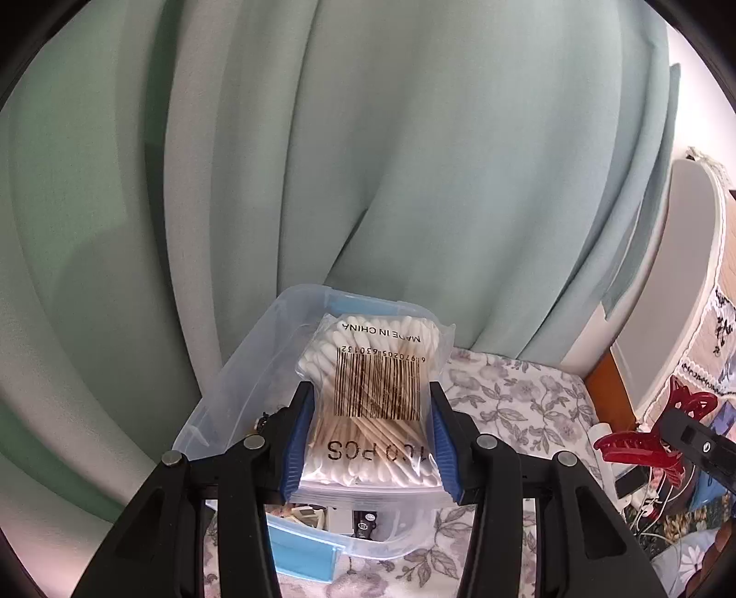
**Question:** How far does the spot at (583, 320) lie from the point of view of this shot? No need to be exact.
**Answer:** 45 centimeters

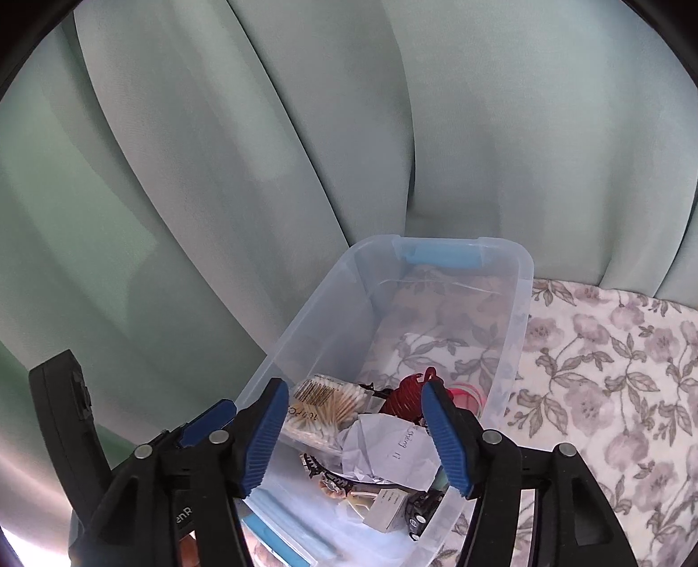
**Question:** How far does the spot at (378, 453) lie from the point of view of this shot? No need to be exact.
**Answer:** 18 centimeters

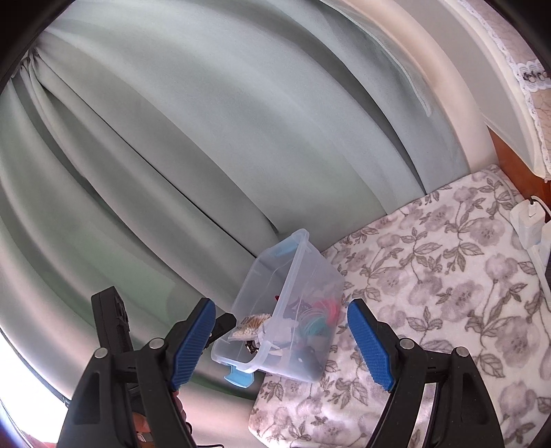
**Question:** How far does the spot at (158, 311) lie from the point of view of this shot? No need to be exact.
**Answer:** 49 centimeters

